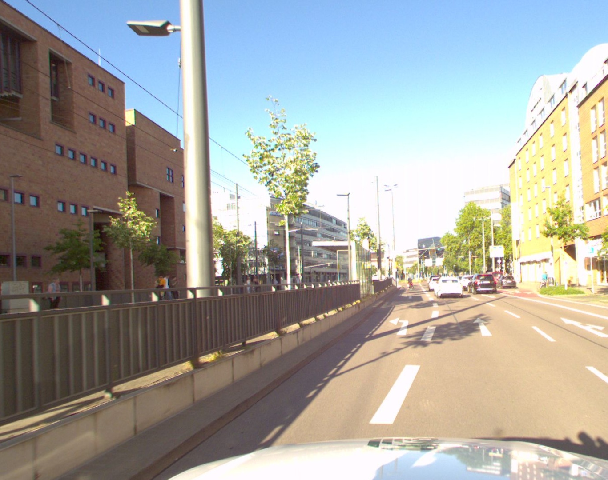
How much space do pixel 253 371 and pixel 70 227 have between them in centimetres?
3739

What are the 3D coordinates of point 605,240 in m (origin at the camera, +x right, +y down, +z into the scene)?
(15.91, -0.07, 20.08)

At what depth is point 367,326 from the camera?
13.3 meters

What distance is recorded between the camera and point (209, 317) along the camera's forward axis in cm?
600

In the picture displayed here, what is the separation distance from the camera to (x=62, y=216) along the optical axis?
128 feet

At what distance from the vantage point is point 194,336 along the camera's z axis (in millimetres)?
5606

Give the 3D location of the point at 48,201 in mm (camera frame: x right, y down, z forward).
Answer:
(-18531, -2638, 38042)

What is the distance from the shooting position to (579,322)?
1214cm

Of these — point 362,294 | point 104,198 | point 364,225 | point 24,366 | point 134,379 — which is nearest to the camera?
point 24,366

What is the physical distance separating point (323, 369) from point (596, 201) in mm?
41030

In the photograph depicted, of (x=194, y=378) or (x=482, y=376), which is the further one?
(x=482, y=376)

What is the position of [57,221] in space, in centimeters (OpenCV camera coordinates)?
(-1834, -122, 3871)

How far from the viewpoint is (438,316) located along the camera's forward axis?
51.2 feet

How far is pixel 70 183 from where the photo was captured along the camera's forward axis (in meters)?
40.4

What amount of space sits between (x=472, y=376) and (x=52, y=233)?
38.4 metres

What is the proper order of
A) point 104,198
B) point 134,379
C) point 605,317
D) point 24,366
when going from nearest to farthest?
point 24,366
point 134,379
point 605,317
point 104,198

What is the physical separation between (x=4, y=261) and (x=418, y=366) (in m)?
34.8

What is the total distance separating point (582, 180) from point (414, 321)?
114ft

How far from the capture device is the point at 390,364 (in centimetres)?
724

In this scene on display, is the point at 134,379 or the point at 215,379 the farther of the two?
the point at 215,379

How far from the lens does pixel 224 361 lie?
234 inches

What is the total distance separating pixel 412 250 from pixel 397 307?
45.2m

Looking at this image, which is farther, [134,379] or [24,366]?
[134,379]
